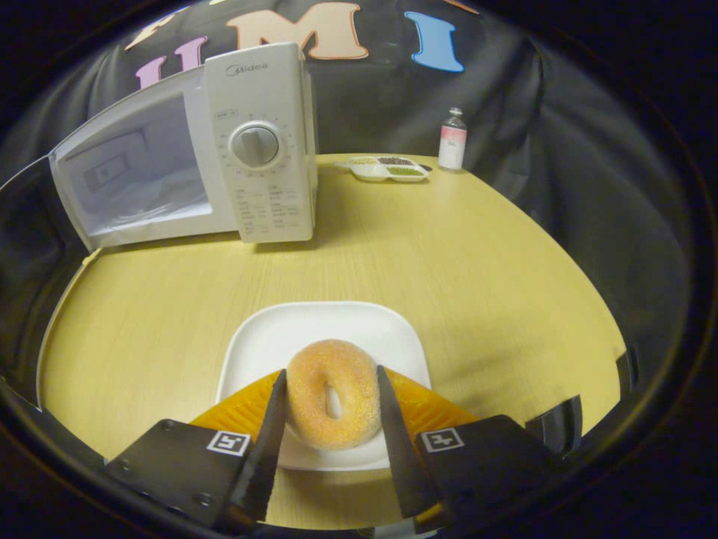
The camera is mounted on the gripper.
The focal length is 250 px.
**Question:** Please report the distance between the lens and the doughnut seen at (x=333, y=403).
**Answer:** 0.123 m

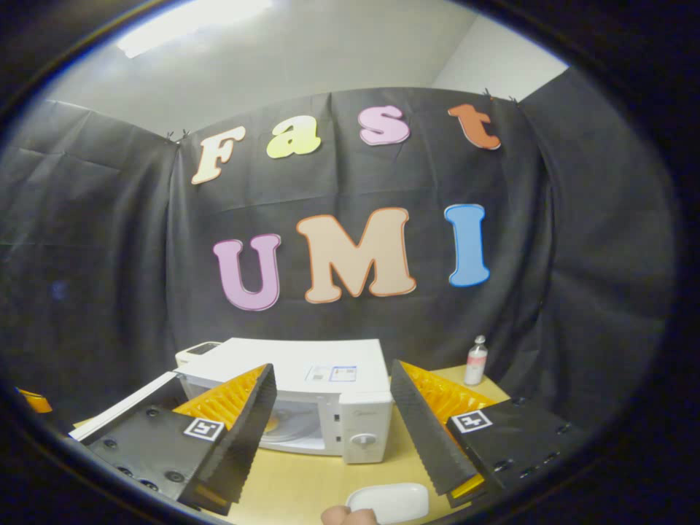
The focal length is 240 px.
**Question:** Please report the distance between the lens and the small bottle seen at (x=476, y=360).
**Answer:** 0.603 m

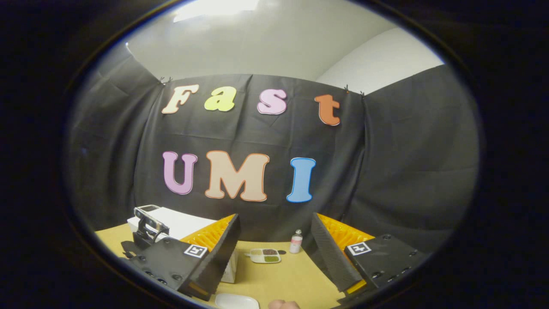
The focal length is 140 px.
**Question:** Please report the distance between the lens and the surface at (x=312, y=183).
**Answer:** 0.823 m

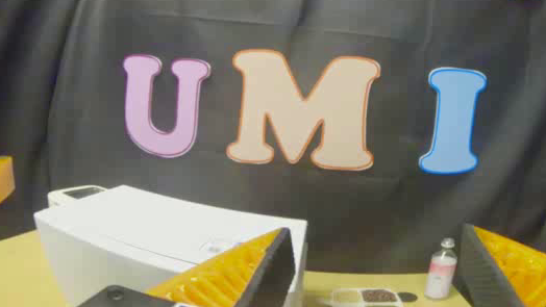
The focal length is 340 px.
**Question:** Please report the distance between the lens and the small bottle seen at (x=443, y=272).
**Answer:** 0.681 m

